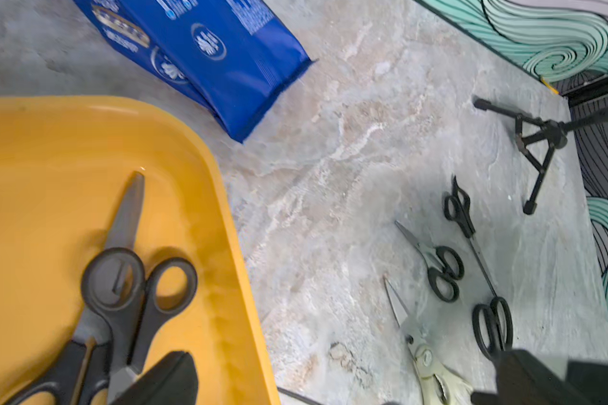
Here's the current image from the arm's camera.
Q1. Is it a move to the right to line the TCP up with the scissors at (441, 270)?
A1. yes

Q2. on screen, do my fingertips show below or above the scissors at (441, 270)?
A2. The fingertips appear below the scissors at (441, 270) in the image.

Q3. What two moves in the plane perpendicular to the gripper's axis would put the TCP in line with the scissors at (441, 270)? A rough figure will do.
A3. Go 11 cm to the right and 17 cm down.

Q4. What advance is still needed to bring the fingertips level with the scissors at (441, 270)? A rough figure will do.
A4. I'd say 24 cm.

